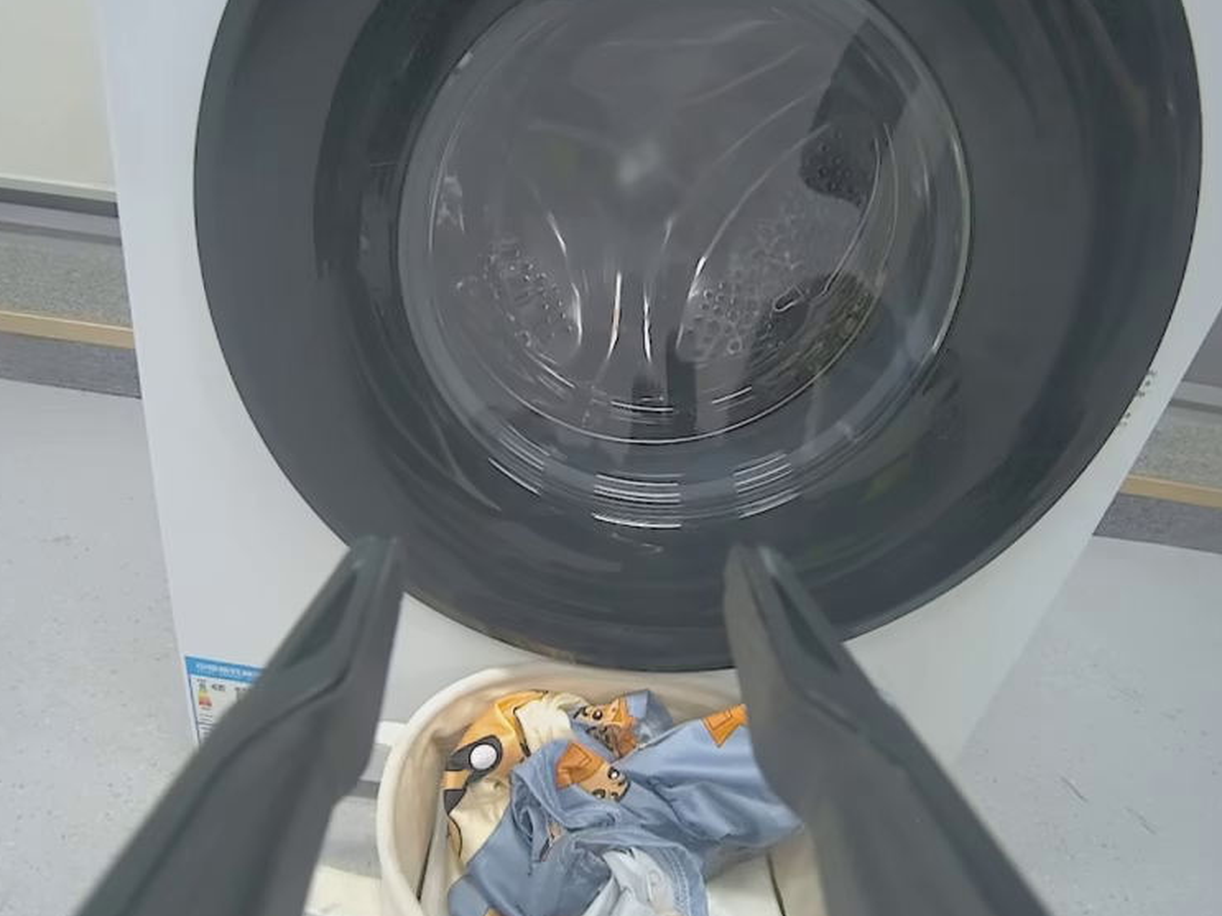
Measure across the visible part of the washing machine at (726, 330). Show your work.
Real size ≈ 61.0 cm
Edges: (134, 330), (1208, 330)
Size in pixels = 1208 − 134 = 1074 px
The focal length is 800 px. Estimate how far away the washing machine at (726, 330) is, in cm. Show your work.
Distance = focal length × real size / size in pixels = 800 × 61.0 / 1074 = 45.4 cm
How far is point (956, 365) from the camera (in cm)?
44.0
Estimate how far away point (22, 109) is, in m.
1.262
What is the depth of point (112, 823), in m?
0.636
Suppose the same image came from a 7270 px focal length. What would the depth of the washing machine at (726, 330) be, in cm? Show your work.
Distance = focal length × real size / size in pixels = 7270 × 61.0 / 1074 = 412.9 cm
